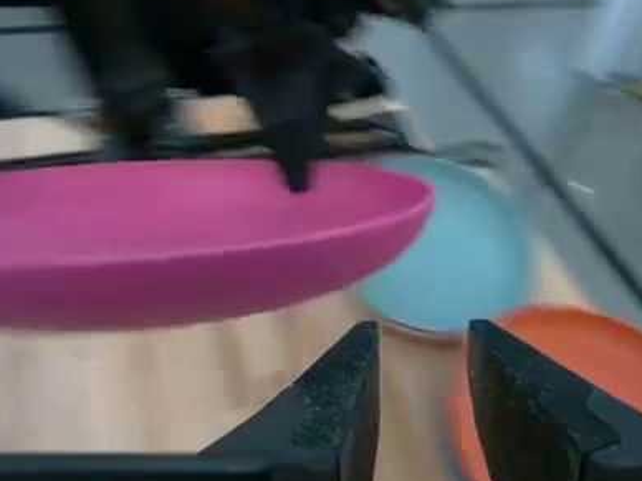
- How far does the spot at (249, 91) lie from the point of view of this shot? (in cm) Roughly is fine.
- about 29 centimetres
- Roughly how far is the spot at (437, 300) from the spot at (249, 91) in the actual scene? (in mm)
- about 242 millimetres
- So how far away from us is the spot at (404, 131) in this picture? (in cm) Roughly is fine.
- about 83 centimetres
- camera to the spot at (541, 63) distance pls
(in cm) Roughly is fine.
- about 288 centimetres
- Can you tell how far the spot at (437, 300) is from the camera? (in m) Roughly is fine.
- about 0.45 metres
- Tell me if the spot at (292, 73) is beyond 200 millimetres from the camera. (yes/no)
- yes
